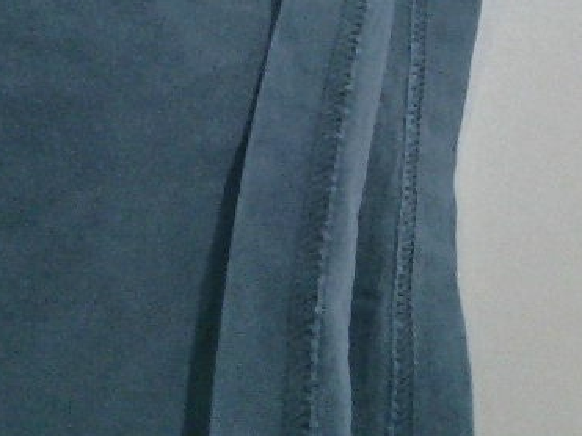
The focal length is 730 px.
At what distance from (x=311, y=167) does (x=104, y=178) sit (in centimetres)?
5.1

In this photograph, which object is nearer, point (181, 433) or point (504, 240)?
point (181, 433)

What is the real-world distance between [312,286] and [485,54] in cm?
9.4

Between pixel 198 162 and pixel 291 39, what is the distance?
4.3 centimetres

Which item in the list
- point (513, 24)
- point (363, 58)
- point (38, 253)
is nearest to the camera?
point (38, 253)

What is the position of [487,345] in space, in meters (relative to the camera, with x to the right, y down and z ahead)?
(0.054, 0.035, 0.200)

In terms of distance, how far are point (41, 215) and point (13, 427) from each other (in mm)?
45

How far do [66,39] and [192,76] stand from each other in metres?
0.031

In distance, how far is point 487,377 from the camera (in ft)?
0.651

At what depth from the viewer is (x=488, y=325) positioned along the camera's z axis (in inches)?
7.93

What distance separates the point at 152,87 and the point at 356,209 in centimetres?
6.0

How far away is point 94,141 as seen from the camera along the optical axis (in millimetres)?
169

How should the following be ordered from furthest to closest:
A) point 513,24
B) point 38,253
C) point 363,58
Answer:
point 513,24
point 363,58
point 38,253

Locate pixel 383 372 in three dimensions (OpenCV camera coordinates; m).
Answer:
(0.023, 0.038, 0.183)

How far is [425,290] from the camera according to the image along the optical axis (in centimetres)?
19.2

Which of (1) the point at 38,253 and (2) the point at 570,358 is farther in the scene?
(2) the point at 570,358

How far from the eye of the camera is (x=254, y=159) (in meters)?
0.181

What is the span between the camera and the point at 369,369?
0.182 meters

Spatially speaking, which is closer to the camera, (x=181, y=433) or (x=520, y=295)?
(x=181, y=433)

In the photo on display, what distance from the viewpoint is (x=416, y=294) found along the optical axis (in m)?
0.190

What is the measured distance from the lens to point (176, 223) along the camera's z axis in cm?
17.3

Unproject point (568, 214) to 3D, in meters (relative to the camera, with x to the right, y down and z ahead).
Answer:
(0.084, -0.001, 0.218)

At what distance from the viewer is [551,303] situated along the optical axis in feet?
0.691
